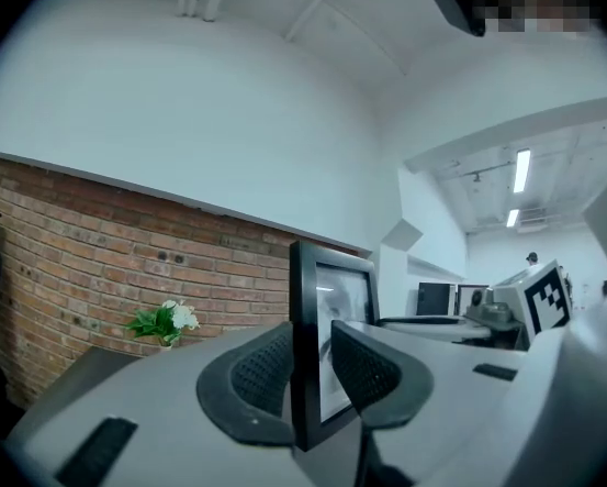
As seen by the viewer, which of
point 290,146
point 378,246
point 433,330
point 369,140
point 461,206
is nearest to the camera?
point 433,330

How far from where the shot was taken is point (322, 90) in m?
1.006

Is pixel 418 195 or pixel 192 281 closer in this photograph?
pixel 192 281

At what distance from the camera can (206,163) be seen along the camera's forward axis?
590mm

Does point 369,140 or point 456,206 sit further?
point 456,206

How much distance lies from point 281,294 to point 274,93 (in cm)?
115.4

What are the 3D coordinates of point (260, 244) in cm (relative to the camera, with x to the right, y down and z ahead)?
(-21.6, 0.5, 82.6)

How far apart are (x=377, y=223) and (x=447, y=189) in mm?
2895

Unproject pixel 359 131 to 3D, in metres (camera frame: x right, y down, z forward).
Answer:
(0.453, -0.936, 1.180)

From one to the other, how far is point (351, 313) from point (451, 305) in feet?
6.865

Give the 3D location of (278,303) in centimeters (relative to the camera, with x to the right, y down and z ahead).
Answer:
(-13.5, 31.6, 83.9)

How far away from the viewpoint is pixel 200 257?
67.3 cm

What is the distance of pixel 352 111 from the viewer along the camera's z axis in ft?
3.868

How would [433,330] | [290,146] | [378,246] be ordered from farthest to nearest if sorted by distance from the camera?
[378,246]
[290,146]
[433,330]

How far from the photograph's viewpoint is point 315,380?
103mm

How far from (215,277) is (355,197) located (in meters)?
0.929

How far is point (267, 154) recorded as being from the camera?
2.415 feet

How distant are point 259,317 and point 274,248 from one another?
0.356 meters

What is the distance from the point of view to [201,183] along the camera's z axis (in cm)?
57.7

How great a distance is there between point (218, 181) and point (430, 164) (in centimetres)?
146.0

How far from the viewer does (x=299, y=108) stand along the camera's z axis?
0.869m

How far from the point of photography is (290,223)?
769 millimetres

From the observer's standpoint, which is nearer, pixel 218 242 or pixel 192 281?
pixel 192 281
